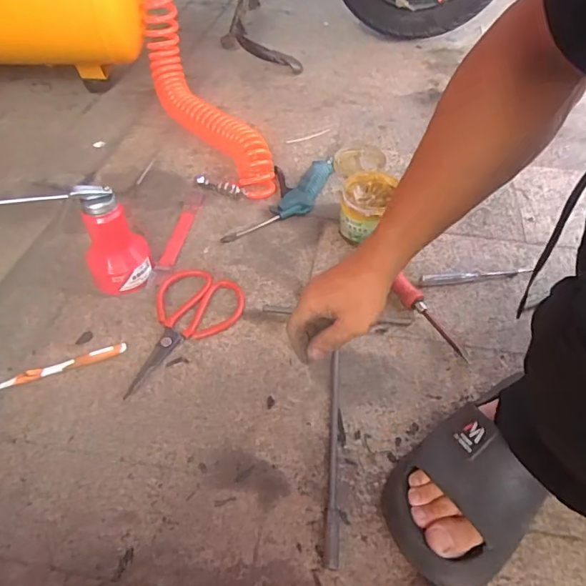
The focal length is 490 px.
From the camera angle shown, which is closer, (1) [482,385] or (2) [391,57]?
(1) [482,385]

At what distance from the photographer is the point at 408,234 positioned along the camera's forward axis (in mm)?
413

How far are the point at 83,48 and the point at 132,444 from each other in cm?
67.1

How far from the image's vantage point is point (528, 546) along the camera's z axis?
0.442m

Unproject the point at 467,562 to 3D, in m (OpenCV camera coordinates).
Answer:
(0.144, 0.223, 0.404)

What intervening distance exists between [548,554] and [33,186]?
810mm

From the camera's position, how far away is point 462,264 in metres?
0.671

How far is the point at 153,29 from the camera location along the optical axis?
0.840 meters

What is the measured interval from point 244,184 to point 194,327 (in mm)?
258

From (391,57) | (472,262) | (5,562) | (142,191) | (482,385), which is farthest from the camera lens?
(391,57)

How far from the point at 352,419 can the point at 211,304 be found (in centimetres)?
22.7

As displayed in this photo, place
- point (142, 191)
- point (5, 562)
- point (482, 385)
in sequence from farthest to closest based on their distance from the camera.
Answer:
point (142, 191) → point (482, 385) → point (5, 562)

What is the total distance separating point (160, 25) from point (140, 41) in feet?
0.146

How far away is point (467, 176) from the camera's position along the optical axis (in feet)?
1.248

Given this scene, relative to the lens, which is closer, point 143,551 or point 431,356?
point 143,551

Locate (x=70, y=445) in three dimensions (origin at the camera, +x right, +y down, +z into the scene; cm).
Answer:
(-22.6, 15.5, 49.6)

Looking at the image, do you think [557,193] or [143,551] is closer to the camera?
[143,551]

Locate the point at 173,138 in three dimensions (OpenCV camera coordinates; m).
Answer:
(-0.211, -0.271, 0.862)

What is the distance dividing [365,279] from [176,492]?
27.1cm

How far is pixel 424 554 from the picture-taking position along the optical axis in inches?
15.87

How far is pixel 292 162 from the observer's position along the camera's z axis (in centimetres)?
81.9

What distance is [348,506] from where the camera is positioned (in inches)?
18.26

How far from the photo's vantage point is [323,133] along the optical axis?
34.38 inches
